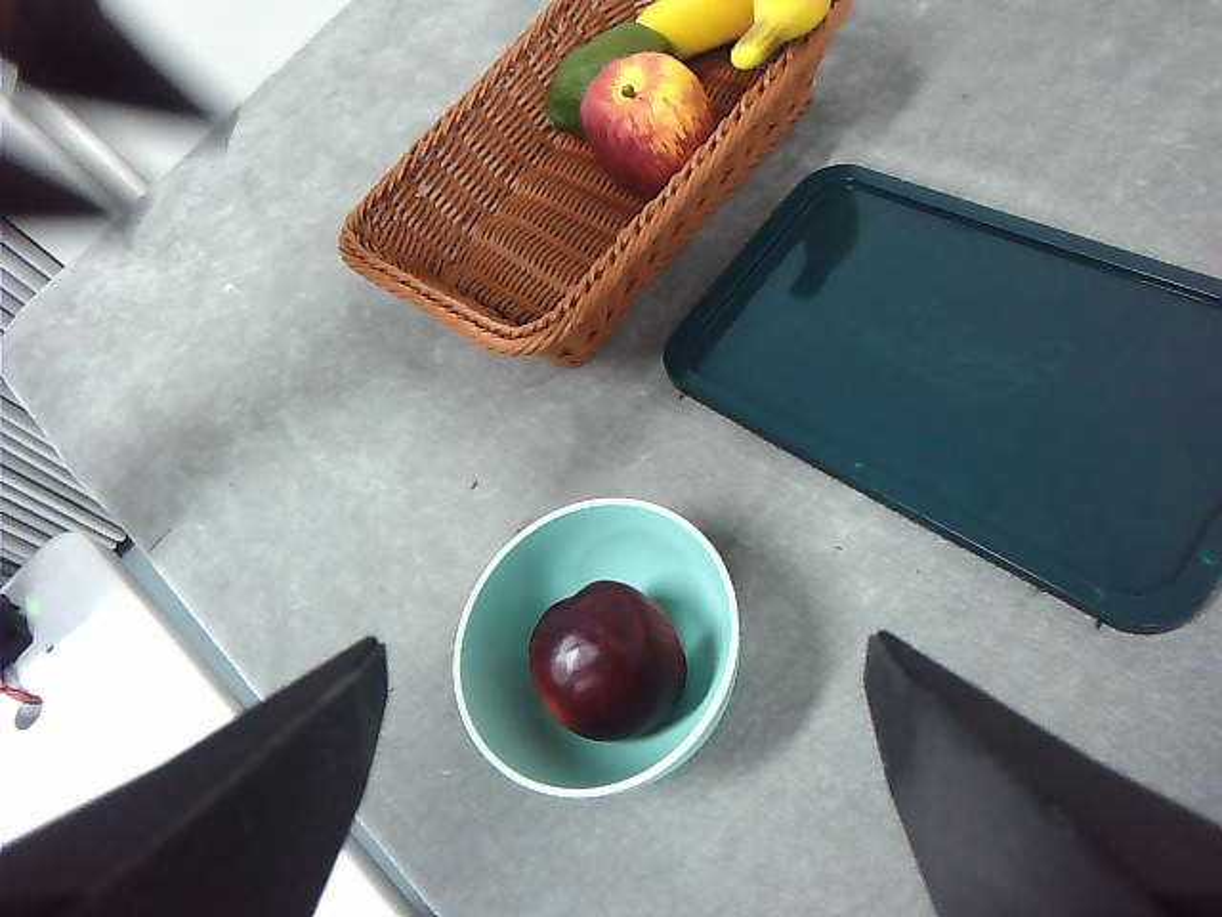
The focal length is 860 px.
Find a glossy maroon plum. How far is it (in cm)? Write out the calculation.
Location: (608, 660)
Edge pixels: (567, 598), (650, 731)
Apparent span = sqrt((650 - 567)^2 + (731 - 598)^2) = 157 px
True span ≈ 6.1 cm
Depth = focal length * true span / apparent span = 860 * 6.1 / 157 = 33.4 cm
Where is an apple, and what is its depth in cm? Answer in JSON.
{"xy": [648, 115], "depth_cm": 45.8}
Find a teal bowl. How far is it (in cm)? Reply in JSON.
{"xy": [673, 558], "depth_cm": 36.7}
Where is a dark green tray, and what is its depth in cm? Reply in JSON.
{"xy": [974, 392], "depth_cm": 39.4}
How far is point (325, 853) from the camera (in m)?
0.103
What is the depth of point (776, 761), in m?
0.348
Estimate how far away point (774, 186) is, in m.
0.504
